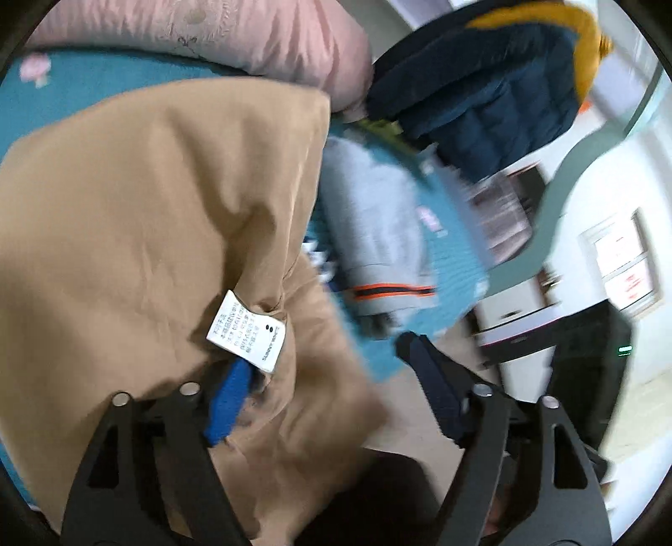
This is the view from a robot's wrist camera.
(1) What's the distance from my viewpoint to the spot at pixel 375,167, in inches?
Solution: 15.8 inches
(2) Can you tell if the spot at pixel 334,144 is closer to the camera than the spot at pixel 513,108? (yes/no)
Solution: Yes
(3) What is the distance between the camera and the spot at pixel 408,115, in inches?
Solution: 17.3 inches
